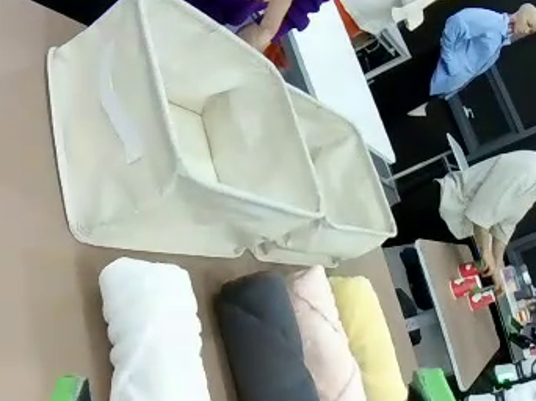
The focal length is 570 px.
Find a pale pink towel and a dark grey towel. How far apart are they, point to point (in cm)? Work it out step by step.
Pale pink towel: pixel (329, 361), depth ≈ 70.9 cm
Dark grey towel: pixel (278, 397), depth ≈ 57.3 cm
Difference across the image ≈ 7.5 cm
Depth difference = 70.9 - 57.3 = 13.6 cm
Straight-line distance = √(difference across the image² + depth difference²) = √(7.5² + 13.6²) = 15.5 cm
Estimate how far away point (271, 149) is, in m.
0.713
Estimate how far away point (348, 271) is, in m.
1.023
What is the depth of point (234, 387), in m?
0.616
